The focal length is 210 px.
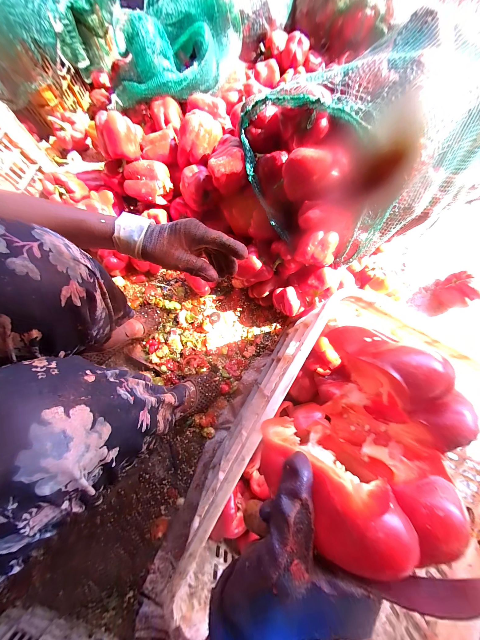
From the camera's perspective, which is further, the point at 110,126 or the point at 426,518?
the point at 110,126

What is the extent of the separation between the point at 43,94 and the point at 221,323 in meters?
0.88

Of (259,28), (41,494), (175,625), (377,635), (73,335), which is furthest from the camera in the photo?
(259,28)

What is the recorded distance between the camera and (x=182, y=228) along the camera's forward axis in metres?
0.27

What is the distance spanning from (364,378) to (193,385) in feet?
1.43

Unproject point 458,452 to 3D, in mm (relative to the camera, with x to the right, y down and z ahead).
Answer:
(382, 234, 375)

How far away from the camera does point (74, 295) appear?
17.7 centimetres

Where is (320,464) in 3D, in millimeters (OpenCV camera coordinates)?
(58, 106, 154)

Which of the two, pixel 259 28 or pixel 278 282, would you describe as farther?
pixel 259 28

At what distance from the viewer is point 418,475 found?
0.13 meters

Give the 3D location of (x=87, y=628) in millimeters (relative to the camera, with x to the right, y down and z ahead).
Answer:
(-352, 710, 470)

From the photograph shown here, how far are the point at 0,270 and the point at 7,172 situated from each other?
600mm

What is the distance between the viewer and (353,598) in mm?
125

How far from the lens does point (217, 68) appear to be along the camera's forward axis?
697mm

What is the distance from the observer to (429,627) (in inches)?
11.53

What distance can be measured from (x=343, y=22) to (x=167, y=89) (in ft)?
2.05

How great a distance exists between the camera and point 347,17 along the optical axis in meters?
0.71

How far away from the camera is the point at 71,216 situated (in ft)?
0.90

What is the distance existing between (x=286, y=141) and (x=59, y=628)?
1177mm

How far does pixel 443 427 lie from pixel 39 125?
124.1 centimetres

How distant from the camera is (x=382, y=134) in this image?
0.36 meters

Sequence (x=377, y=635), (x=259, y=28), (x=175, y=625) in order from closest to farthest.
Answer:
(x=175, y=625) → (x=377, y=635) → (x=259, y=28)

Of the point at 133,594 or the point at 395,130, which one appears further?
the point at 133,594
